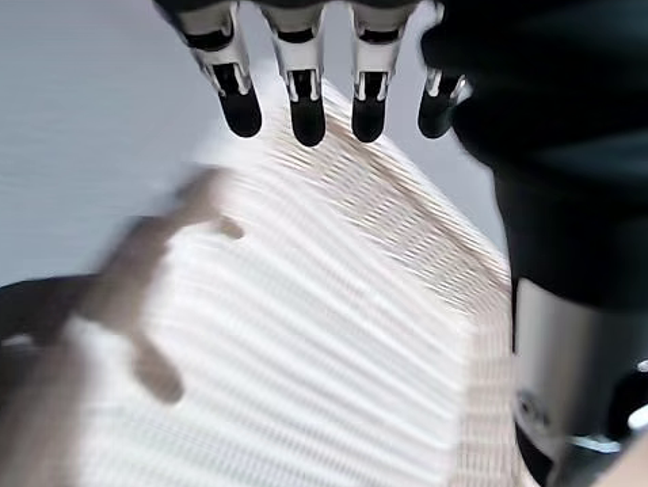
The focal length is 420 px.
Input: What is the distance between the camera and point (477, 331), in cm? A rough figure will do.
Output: Approx. 40 cm.
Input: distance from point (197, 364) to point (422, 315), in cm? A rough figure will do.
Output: Approx. 21 cm.
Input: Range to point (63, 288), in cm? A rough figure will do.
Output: Approx. 23 cm.
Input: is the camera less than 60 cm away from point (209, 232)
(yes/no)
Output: Yes.
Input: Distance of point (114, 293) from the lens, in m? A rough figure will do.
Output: Approx. 0.24 m.
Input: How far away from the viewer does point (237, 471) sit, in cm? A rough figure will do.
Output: Approx. 25 cm.
